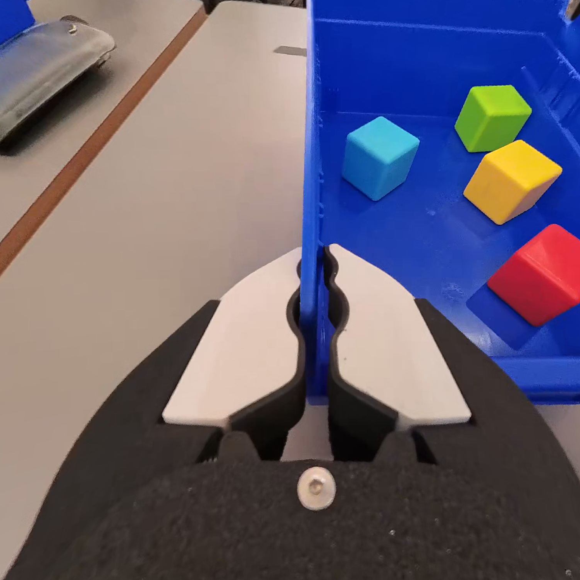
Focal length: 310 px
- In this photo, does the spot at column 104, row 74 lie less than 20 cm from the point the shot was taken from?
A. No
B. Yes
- A
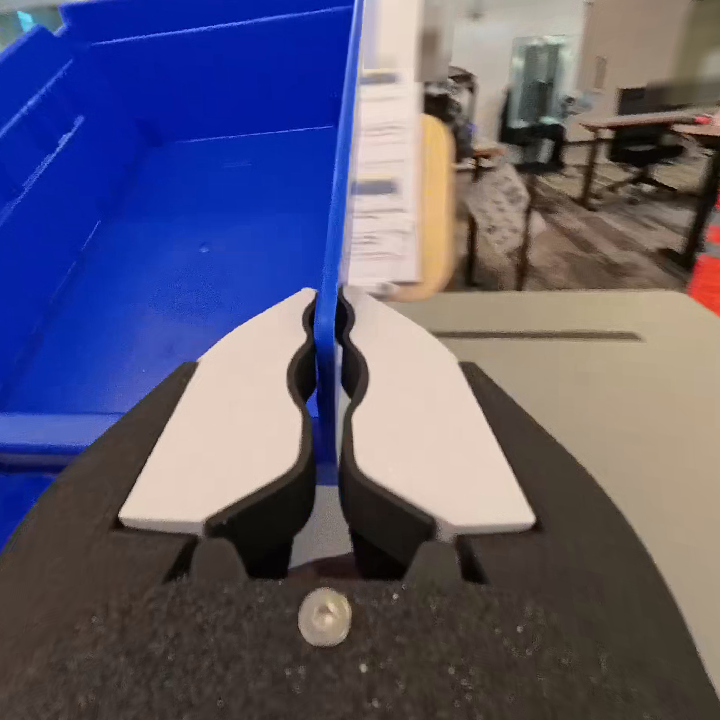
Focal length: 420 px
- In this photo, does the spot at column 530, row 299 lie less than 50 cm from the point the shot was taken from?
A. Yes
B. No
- B
